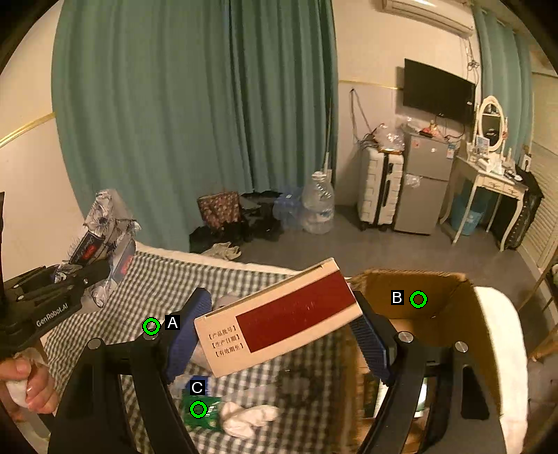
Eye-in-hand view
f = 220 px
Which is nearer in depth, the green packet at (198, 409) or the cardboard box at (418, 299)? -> The closer one is the green packet.
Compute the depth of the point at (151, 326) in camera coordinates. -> That's 38 cm.
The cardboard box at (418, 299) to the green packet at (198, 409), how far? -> Around 42 cm.
